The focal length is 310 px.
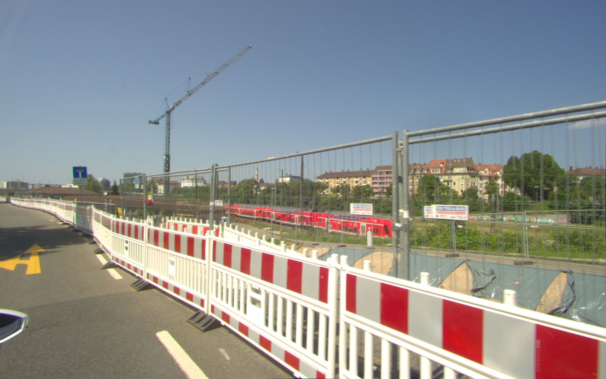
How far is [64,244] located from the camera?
31.7 ft

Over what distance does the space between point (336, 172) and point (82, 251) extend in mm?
8735

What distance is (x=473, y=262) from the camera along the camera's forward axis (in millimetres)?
12890

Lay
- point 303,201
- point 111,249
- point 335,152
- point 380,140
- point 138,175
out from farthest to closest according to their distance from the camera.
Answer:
point 303,201 > point 138,175 > point 111,249 > point 335,152 > point 380,140

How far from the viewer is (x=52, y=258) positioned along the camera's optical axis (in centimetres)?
765

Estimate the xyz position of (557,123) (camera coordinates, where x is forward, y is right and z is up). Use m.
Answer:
(1.79, 1.47, 0.40)

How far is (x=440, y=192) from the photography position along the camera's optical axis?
7.03 ft

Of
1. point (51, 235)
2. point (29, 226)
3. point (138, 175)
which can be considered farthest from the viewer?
point (29, 226)

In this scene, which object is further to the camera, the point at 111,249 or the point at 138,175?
the point at 138,175

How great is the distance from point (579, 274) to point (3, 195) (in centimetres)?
9731

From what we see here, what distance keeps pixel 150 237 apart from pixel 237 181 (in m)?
2.11

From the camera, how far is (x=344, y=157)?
2.67 m

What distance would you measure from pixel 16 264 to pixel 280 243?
21.7 metres

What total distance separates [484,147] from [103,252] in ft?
30.6

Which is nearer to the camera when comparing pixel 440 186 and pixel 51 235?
pixel 440 186

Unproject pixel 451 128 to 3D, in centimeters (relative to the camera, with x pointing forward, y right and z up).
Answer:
(203, 97, 42)

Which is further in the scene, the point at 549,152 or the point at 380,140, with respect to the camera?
the point at 380,140

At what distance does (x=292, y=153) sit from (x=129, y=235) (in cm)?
453

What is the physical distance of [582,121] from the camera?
1.72 metres

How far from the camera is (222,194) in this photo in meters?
4.88

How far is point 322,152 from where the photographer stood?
2944 mm

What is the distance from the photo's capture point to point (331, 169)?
288cm

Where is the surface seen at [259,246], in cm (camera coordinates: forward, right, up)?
(2858, -402, -452)
